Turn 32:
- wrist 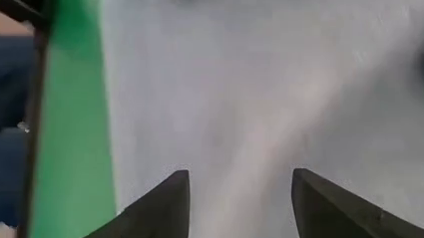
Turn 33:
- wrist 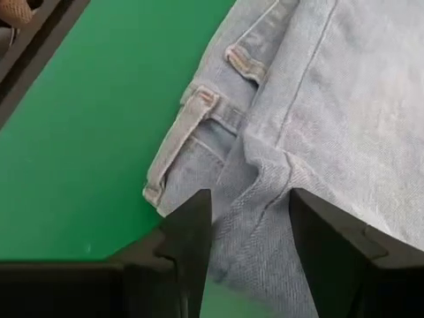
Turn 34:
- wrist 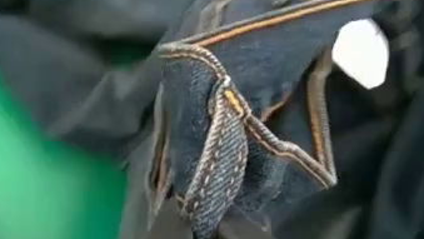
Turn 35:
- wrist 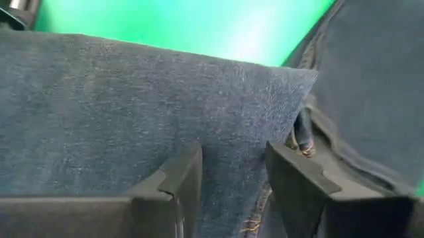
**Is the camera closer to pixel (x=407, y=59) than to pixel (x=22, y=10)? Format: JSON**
{"value": false}

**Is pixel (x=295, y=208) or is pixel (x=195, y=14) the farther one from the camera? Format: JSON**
{"value": "pixel (x=195, y=14)"}

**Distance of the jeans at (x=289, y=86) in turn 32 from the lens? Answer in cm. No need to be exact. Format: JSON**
{"value_cm": 21}

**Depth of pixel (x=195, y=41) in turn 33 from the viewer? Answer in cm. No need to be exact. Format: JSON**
{"value_cm": 18}

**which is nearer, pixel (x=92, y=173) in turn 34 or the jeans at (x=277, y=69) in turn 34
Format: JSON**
{"value": "jeans at (x=277, y=69) in turn 34"}

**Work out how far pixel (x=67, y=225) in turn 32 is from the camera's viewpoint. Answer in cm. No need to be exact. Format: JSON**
{"value_cm": 25}

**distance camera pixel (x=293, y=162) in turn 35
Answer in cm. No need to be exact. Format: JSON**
{"value_cm": 8}

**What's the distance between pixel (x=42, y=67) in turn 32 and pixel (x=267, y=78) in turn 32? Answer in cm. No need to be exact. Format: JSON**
{"value_cm": 21}

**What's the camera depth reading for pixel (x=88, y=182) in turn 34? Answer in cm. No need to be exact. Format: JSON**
{"value_cm": 38}

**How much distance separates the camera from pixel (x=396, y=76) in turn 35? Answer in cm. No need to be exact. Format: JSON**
{"value_cm": 29}

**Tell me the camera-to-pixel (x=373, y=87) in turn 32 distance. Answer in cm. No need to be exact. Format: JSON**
{"value_cm": 19}

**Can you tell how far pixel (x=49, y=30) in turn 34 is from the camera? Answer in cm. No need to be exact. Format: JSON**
{"value_cm": 36}

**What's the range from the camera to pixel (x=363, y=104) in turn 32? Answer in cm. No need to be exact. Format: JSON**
{"value_cm": 19}

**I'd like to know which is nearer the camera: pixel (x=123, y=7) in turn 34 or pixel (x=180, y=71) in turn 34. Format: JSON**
{"value": "pixel (x=180, y=71) in turn 34"}

